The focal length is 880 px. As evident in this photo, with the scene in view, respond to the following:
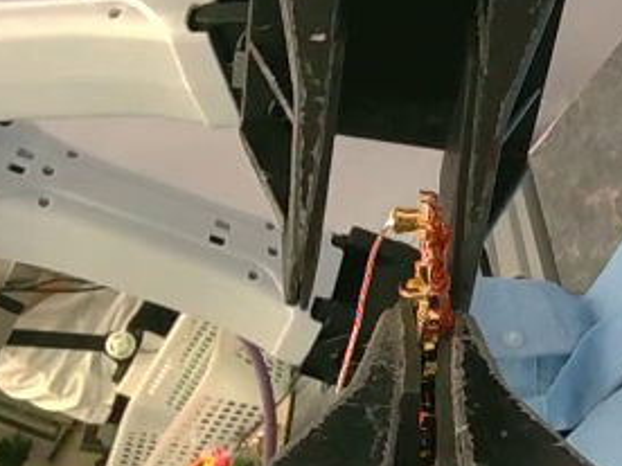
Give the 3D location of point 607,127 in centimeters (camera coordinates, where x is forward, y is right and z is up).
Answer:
(60.6, 21.2, 7.6)

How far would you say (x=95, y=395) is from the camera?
174.1cm

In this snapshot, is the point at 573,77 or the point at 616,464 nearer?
the point at 616,464

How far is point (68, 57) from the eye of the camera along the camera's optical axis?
37.2 cm

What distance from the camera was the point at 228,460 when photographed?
92.7cm

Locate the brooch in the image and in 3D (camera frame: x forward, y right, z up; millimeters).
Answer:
(433, 255), at (149, 21, -4)

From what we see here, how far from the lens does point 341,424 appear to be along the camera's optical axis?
0.315ft

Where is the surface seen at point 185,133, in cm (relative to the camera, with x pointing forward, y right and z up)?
(78.8, -10.5, 8.6)

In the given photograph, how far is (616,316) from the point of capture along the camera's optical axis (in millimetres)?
477

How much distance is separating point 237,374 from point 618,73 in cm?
50.0

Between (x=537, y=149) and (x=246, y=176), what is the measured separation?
26.8 centimetres

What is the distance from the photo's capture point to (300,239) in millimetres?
173

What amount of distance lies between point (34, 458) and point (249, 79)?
6.19 m

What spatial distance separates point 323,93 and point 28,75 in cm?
24.1

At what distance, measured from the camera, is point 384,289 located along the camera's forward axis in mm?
479

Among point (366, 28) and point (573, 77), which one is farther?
point (573, 77)

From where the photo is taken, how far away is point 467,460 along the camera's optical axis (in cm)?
8.4

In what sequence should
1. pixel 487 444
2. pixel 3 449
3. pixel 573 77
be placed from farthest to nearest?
1. pixel 3 449
2. pixel 573 77
3. pixel 487 444
